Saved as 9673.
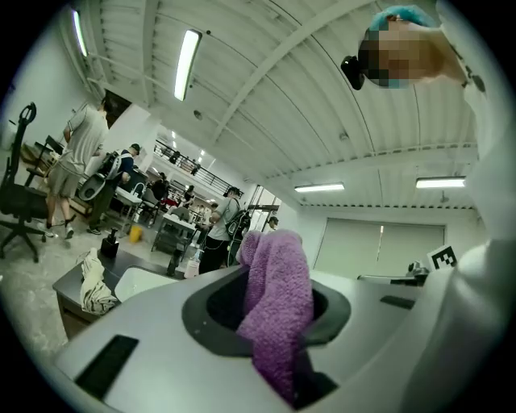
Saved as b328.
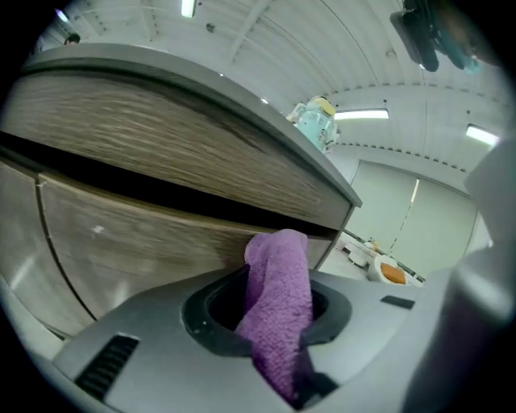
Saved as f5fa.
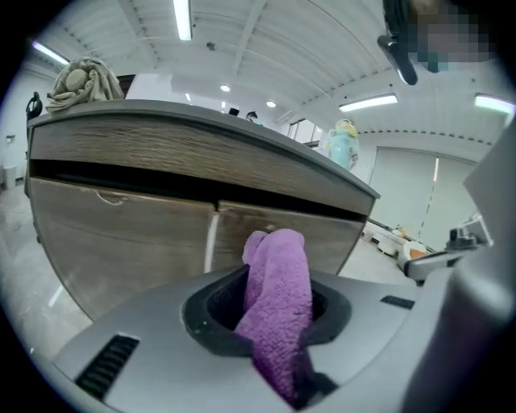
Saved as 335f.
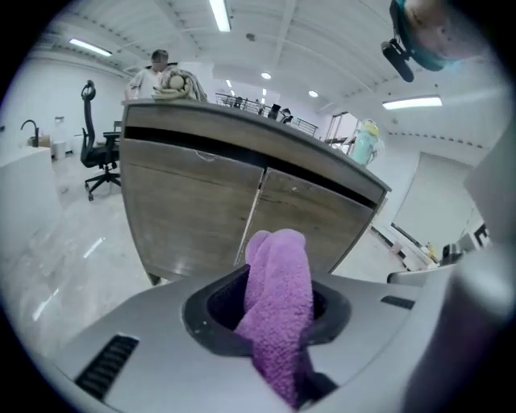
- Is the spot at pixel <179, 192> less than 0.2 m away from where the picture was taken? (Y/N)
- N
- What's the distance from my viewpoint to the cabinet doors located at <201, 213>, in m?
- That's 0.28 m.
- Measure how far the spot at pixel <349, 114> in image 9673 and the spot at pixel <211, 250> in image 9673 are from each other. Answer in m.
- About 2.52 m.
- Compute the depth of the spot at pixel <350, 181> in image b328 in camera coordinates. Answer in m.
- I'd say 3.01 m.
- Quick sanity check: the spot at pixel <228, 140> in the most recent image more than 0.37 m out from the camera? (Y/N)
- N
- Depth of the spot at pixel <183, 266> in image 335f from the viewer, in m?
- Maybe 0.37 m.
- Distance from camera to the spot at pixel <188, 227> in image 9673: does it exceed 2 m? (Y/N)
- Y
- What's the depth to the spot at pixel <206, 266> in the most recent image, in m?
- Estimated at 0.37 m.
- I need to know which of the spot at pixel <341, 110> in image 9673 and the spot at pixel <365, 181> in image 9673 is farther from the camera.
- The spot at pixel <365, 181> in image 9673, it's more distant.
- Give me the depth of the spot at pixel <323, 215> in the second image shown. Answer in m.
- About 0.14 m from the camera.
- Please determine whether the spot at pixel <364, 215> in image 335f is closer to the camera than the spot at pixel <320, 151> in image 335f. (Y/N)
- N
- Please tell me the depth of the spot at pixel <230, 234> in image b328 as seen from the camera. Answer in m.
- Roughly 0.09 m from the viewpoint.
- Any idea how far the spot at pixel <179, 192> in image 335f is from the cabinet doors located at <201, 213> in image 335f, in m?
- Estimated: 0.07 m.
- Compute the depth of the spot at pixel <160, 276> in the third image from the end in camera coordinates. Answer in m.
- The camera is 0.08 m from the spot at pixel <160, 276> in the third image from the end.
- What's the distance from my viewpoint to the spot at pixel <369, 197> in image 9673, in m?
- Roughly 2.44 m from the viewpoint.
